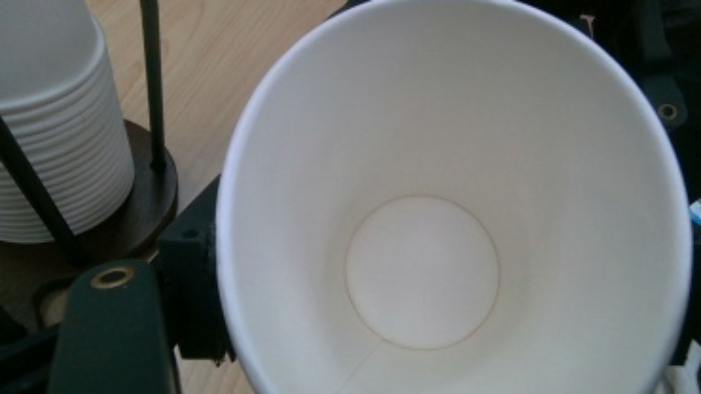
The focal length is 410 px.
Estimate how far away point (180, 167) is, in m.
0.252
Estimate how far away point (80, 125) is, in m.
0.162
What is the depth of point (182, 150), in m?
0.260
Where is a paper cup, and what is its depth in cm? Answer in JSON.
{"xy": [425, 239], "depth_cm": 11.0}
